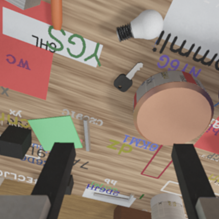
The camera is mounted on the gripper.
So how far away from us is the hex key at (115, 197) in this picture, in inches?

Approx. 13.8 inches

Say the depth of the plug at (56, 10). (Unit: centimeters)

Approx. 17.1 centimeters

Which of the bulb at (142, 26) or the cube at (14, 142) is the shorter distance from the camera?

The bulb

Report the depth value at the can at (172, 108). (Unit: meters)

Approx. 0.188 meters

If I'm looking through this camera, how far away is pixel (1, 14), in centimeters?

Approx. 18.8 centimeters

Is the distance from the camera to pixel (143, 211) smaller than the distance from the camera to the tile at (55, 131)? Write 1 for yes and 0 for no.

0

